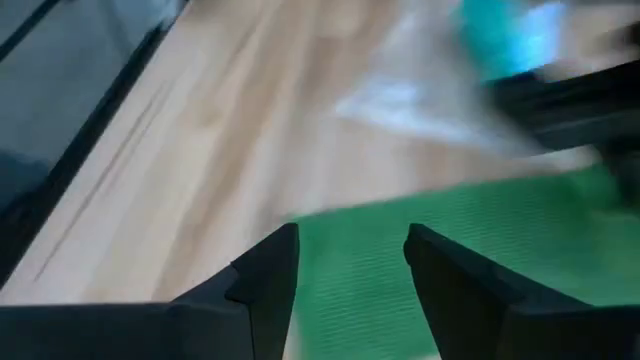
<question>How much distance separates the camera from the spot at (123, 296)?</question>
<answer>Estimated at 0.199m.</answer>
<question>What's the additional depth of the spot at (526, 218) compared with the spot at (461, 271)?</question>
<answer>Just about 0.143m.</answer>
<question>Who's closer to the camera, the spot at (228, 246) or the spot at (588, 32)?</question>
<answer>Pretty sure it's the spot at (228, 246).</answer>
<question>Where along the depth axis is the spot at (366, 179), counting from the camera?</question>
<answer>Somewhere near 0.232m.</answer>
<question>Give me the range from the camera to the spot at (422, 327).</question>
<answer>Close to 0.187m.</answer>
